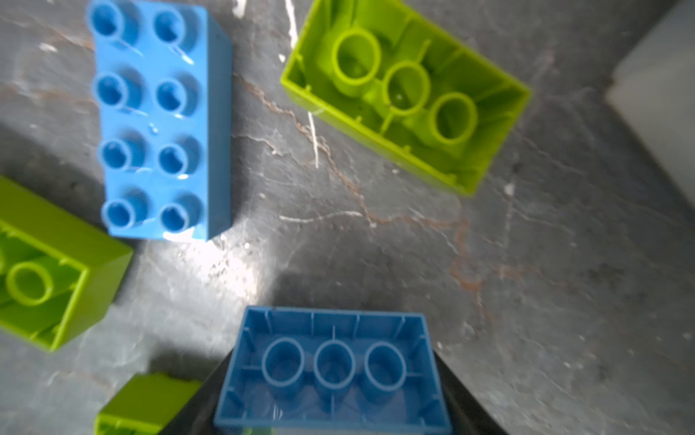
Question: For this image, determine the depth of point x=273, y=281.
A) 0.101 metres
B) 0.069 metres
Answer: A

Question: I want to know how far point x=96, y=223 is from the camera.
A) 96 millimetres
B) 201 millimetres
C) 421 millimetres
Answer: A

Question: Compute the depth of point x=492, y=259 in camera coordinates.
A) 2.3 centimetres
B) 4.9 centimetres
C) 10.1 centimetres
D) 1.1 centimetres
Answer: C

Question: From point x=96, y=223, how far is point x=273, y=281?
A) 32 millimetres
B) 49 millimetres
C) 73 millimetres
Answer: C

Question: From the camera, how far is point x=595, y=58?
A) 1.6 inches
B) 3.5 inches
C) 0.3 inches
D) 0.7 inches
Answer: B

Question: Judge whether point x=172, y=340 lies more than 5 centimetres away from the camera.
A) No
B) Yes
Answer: B

